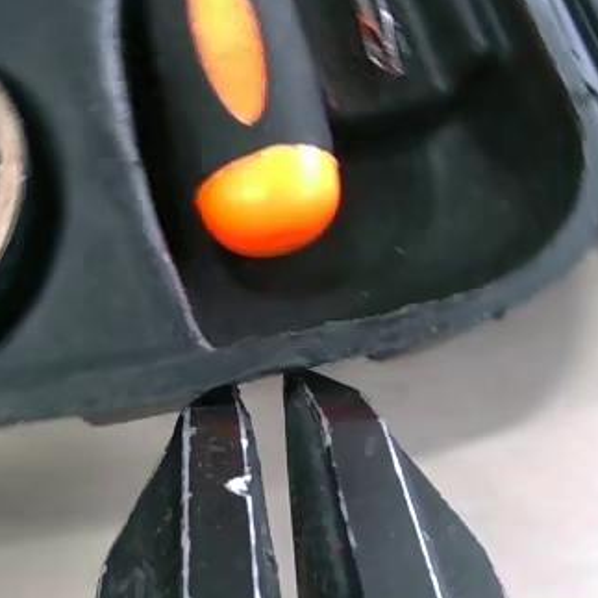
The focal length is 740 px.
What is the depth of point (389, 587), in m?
0.06
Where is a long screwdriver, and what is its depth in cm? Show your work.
Position in the image: (249, 124)
Opposite edges: (159, 75), (305, 40)
Size in the image = √((305 − 159)² + (75 − 40)²) = 150 px
True size ≈ 2.5 cm
Distance = focal length × true size / size in the image = 740 × 2.5 / 150 = 12.3 cm
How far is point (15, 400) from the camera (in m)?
0.09
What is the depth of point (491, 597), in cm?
6.1
